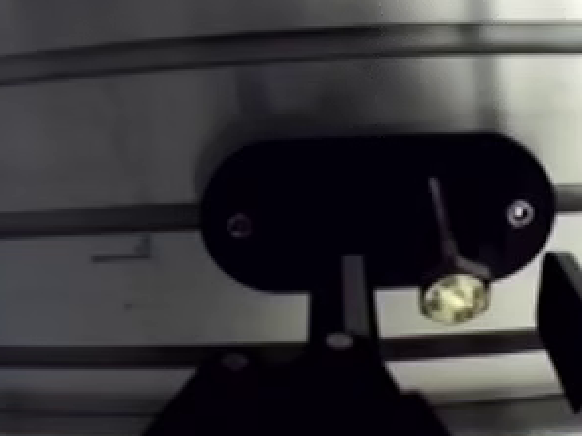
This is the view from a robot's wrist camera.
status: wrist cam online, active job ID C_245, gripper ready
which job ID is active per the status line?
The active job ID is C_245.
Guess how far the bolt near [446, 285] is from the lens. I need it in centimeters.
17.9 centimetres
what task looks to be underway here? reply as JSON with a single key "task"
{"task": "handling a small part with a shiny round head at a black oval plate"}
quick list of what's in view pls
black oval plate, thin part with shiny round head, dark gripper parts, grey slatted surface
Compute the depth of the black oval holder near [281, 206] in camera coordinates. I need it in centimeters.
21.6 centimetres
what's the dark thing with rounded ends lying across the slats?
It's a flat black oval plate or holder with a small round fitting near each end.
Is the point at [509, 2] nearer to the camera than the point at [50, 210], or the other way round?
the point at [509, 2]
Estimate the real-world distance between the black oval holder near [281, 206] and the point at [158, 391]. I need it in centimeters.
8.6 centimetres
